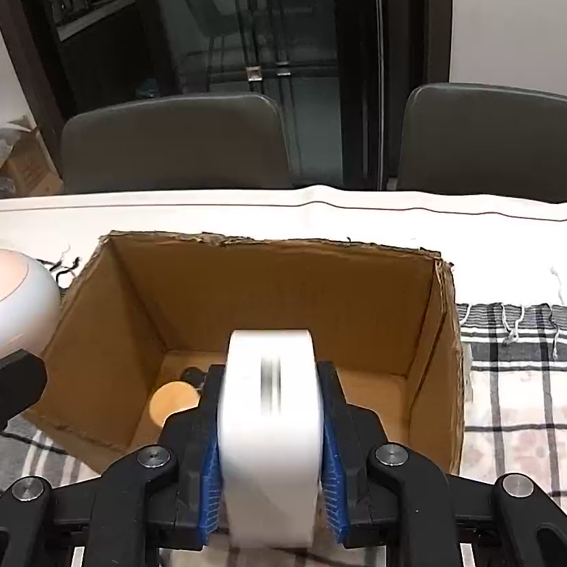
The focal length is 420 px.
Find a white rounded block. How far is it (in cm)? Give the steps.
Position in the image: (269, 413)
Edges: (217, 439), (323, 439)
Span in pixels = 323 - 217 = 106 px
Actual span ≈ 2.2 cm
Distance = focal length * actual span / span in pixels = 420 * 2.2 / 106 = 8.7 cm
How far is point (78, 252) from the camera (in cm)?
52.4
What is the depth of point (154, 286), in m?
0.319
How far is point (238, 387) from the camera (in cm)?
8.9
